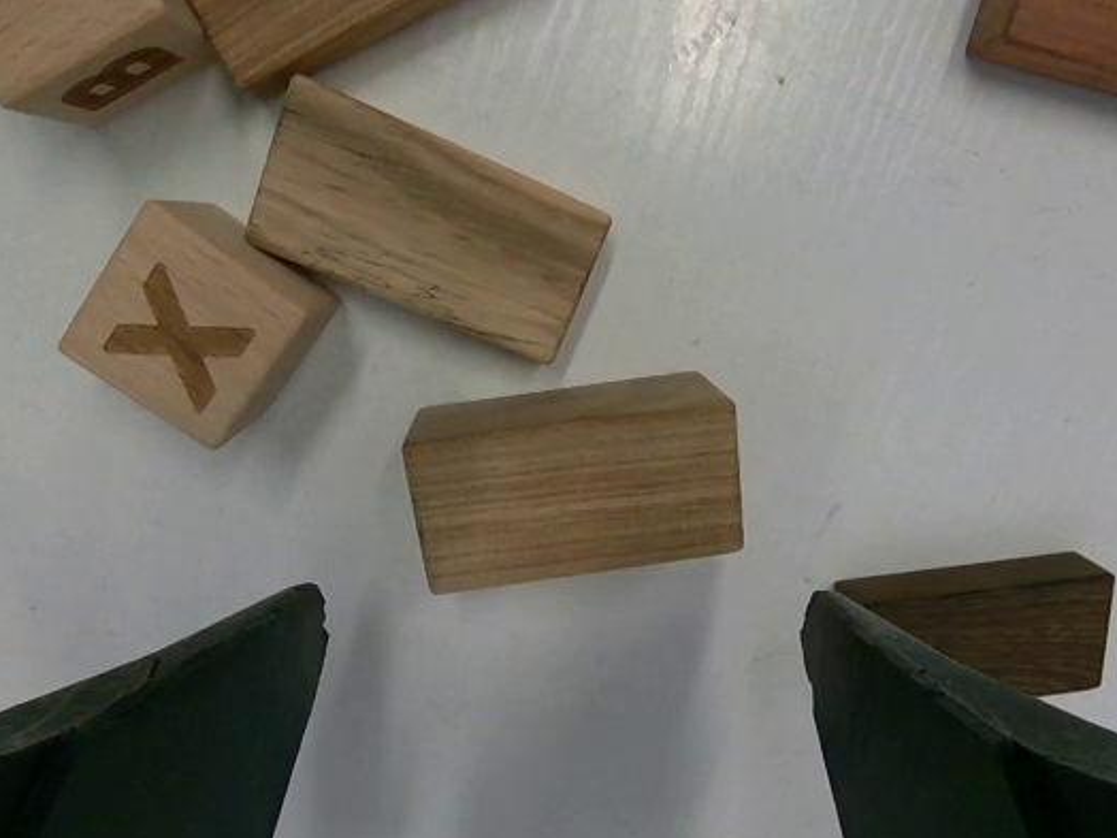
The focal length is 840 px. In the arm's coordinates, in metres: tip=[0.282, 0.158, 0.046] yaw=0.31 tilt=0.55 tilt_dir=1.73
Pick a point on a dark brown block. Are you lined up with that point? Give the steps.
Dark brown block: pixel (1026, 623)
Going straight down, the gripper lands at: (558, 586)
Offset right in the picture ≈ 0.105 m
Offset up in the picture ≈ -0.021 m
Picture right, in the arm's axes = (cos(yaw), sin(yaw)) = (cos(0.31), sin(0.31)) = (0.952, 0.305)
Picture up, in the arm's axes = (-sin(yaw), cos(yaw)) = (-0.305, 0.952)
Move = offset right · picture right + offset up · picture up = 0.105 · (0.952, 0.305) + (-0.021) · (-0.305, 0.952) = (0.106, 0.012) m
New position = tip + move = (0.282, 0.158) + (0.106, 0.012) = (0.388, 0.170) m
Length of the move = √(0.106² + 0.012²) = 0.107 m
Lined up (within 0.02 m)? 0.107 ≥ 0.02, so no
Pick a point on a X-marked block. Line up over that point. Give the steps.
X-marked block: pixel (197, 325)
Going straight down, the gripper lands at: (558, 586)
Offset right in the picture ≈ -0.059 m
Offset up in the picture ≈ 0.048 m
Picture right, in the arm's axes = (cos(yaw), sin(yaw)) = (cos(0.31), sin(0.31)) = (0.952, 0.305)
Picture up, in the arm's axes = (-sin(yaw), cos(yaw)) = (-0.305, 0.952)
Move = offset right · picture right + offset up · picture up = -0.059 · (0.952, 0.305) + 0.048 · (-0.305, 0.952) = (-0.071, 0.028) m
New position = tip + move = (0.282, 0.158) + (-0.071, 0.028) = (0.211, 0.186) m
Length of the move = √((-0.071)² + 0.028²) = 0.076 m
Lined up already (within 0.02 m)? 0.076 ≥ 0.02, so no
